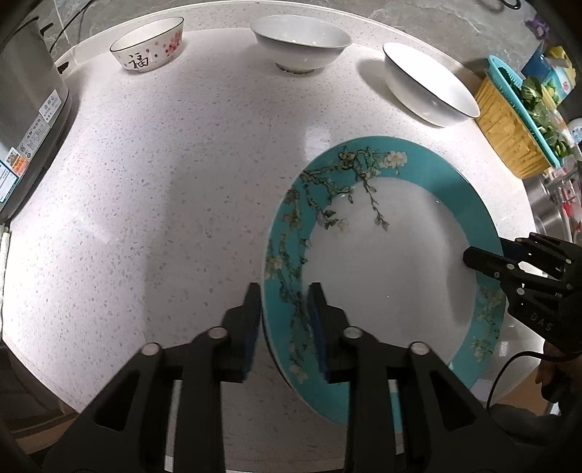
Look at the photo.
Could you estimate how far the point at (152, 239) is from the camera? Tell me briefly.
The camera is 0.139m from the point at (152, 239).
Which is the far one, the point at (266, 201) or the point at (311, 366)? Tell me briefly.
Looks like the point at (266, 201).
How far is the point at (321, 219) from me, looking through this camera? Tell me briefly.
Estimated at 0.148m.
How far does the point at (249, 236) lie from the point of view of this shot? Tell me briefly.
0.148m from the camera.
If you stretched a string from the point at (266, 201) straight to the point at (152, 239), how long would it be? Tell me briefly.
Looks like 0.086m.
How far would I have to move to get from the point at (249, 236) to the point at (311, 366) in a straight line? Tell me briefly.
Estimated: 0.089m.
